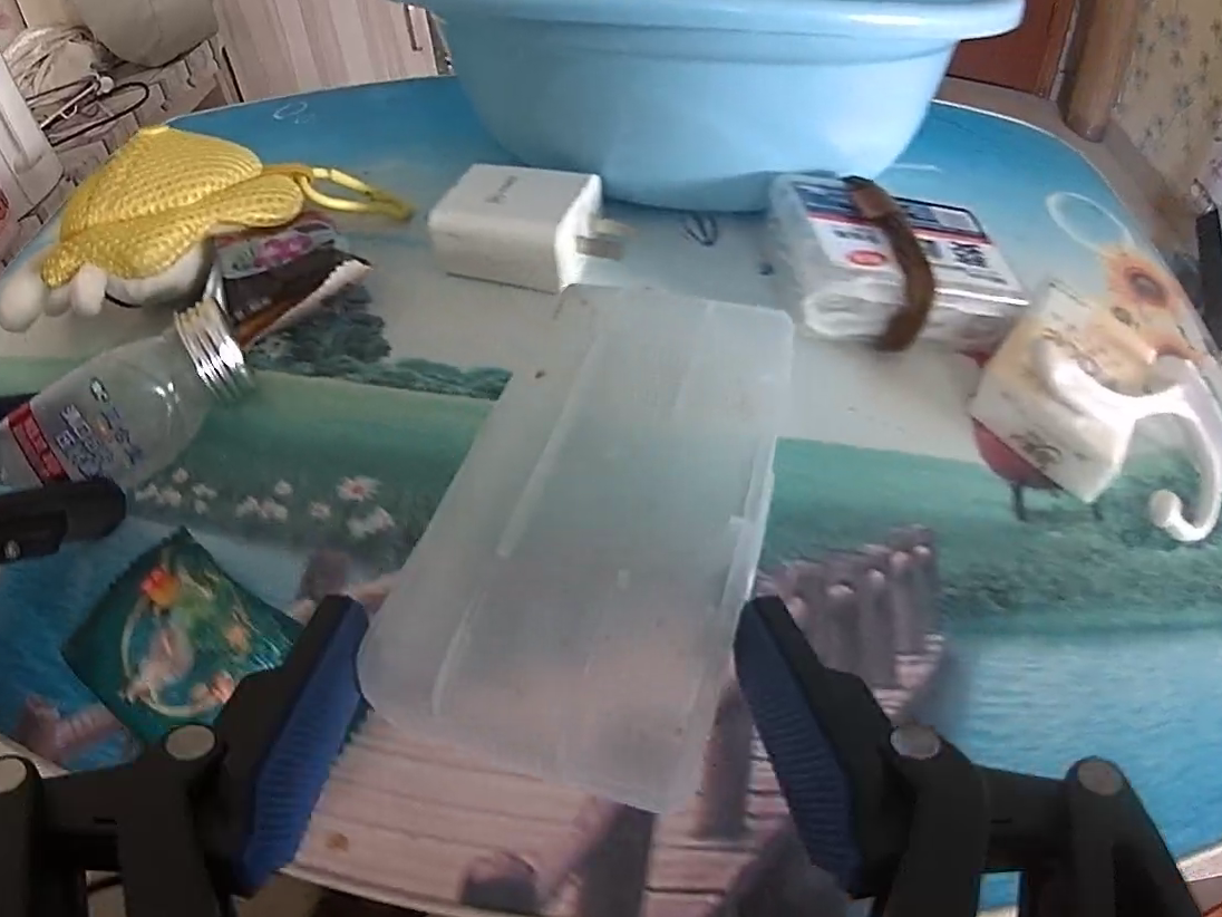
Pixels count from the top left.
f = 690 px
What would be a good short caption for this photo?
Gripper at a clear plastic box on a cluttered table
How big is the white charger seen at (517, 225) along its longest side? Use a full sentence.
The estimated length of the white charger seen at (517, 225) is 6.1 centimetres.
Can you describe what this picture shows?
A two-fingered gripper is positioned around a translucent plastic box on a table printed with a landscape scene, with a blue basin, a white charger, a clear bottle and other small items around it.
